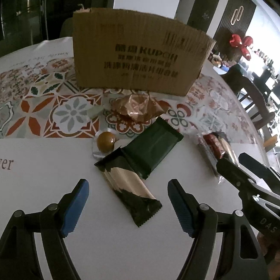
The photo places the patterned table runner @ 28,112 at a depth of 17.3 centimetres.
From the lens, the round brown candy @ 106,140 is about 16.2 centimetres away.
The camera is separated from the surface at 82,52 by 15.9 centimetres.
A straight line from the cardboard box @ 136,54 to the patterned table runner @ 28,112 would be 21.3 centimetres long.
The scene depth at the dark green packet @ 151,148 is 17.6 centimetres.
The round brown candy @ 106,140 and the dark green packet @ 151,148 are 6.0 centimetres apart.
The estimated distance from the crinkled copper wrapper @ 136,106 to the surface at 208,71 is 45.2 centimetres.
